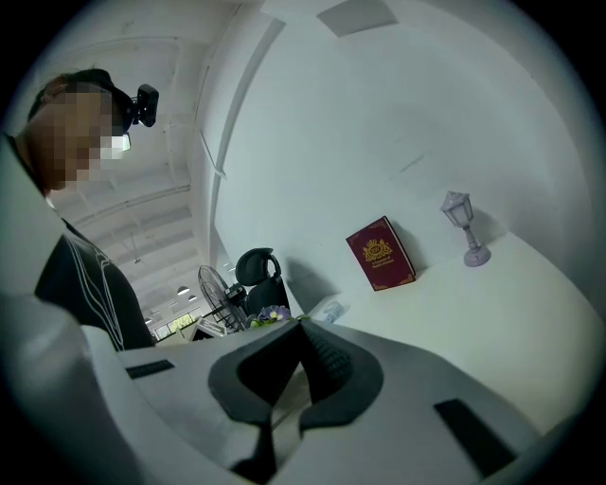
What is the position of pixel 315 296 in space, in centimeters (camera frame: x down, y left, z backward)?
(30.6, -7.3, -80.6)

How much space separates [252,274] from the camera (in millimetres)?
645

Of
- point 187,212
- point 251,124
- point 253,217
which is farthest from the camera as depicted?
point 187,212

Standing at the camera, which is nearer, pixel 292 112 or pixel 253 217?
pixel 292 112

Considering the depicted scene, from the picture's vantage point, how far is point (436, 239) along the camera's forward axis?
33.1 cm

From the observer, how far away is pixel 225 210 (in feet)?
4.616

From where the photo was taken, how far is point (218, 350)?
0.061 meters

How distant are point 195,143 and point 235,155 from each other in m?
1.279

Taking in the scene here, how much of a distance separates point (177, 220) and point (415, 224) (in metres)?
4.320

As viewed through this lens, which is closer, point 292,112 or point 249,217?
point 292,112

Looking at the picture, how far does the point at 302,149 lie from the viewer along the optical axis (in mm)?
546

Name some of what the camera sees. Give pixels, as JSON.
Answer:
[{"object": "flower", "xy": [273, 314]}]

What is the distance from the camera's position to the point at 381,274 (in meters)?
0.431

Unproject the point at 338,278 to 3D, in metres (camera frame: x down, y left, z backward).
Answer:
(0.165, -0.164, -0.647)

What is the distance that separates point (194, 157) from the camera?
1.623m

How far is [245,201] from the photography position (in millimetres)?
1027

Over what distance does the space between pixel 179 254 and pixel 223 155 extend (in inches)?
167.94

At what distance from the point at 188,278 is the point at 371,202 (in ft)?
20.437
